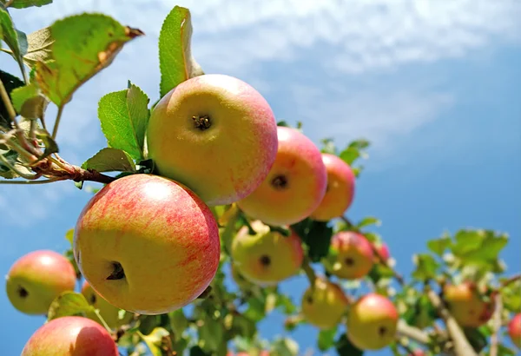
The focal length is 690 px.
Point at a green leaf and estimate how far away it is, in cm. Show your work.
Pixel: (80, 53)
Opposite edges: (42, 89), (115, 20)
Size in the image = sqrt((115 - 42)^2 + (89 - 20)^2) = 100 px
Physical size: about 4.7 cm
Distance from the camera = focal length * physical size / size in the image = 690 * 4.7 / 100 = 32.4 cm
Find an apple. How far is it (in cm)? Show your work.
Pixel: (148, 245)
Opposite edges: (78, 219), (215, 269)
Size in the image = sqrt((215 - 78)^2 + (269 - 219)^2) = 146 px
Physical size: about 7.5 cm
Distance from the camera = focal length * physical size / size in the image = 690 * 7.5 / 146 = 35.4 cm
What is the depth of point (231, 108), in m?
0.40
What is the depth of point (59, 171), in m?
0.36
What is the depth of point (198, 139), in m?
0.39
